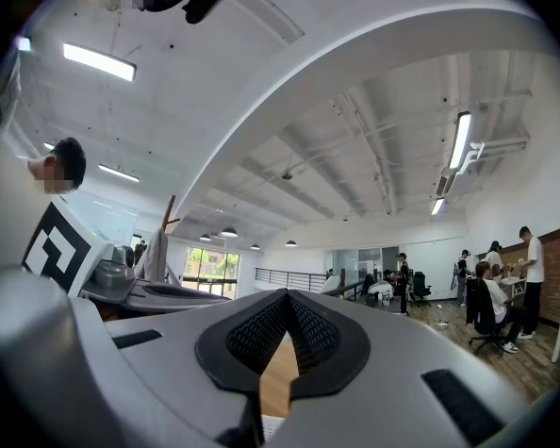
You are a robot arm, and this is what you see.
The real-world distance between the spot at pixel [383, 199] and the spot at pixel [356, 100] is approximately 345 cm.
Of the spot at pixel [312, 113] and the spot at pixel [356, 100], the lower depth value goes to the spot at pixel [356, 100].
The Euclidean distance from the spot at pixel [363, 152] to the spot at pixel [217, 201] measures 477 cm.
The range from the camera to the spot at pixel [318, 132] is 224 cm.
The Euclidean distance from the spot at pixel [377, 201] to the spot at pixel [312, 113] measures 388 cm.
